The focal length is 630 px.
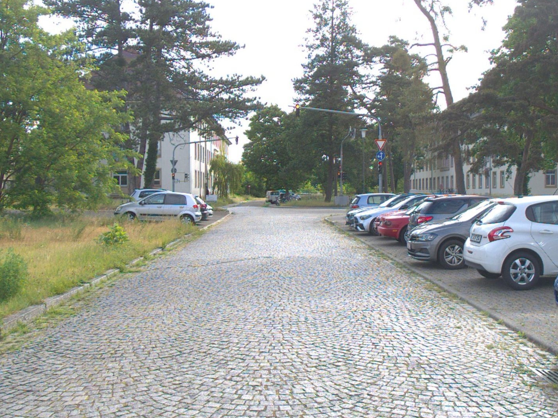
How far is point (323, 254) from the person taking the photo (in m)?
16.0

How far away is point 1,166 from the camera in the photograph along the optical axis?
25435mm

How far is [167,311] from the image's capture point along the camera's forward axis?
27.3 feet

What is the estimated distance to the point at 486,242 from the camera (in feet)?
35.2

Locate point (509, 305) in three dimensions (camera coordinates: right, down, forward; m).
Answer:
(3.31, 1.32, 8.99)

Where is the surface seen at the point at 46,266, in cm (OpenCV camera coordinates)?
(-416, 97, 1148)

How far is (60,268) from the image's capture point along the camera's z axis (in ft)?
36.8

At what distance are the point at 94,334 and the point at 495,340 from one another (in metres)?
4.42

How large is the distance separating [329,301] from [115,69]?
120 ft

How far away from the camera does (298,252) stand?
16.3 meters

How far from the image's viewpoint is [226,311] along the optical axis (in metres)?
8.22

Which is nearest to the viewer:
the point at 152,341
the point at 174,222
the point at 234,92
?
the point at 152,341

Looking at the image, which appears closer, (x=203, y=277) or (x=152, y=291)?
(x=152, y=291)

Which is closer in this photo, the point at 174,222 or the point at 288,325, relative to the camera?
the point at 288,325

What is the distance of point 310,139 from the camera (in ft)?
227

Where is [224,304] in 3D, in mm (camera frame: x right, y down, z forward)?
(-746, 1238, 8636)

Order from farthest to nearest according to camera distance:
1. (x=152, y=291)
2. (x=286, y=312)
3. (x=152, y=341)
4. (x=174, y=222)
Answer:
(x=174, y=222), (x=152, y=291), (x=286, y=312), (x=152, y=341)

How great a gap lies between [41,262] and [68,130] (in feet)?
49.2

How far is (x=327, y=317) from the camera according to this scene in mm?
7702

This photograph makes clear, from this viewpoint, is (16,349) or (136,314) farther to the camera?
(136,314)

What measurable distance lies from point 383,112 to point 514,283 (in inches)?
2093

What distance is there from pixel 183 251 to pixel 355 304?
9.68 m

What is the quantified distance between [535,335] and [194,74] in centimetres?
4437
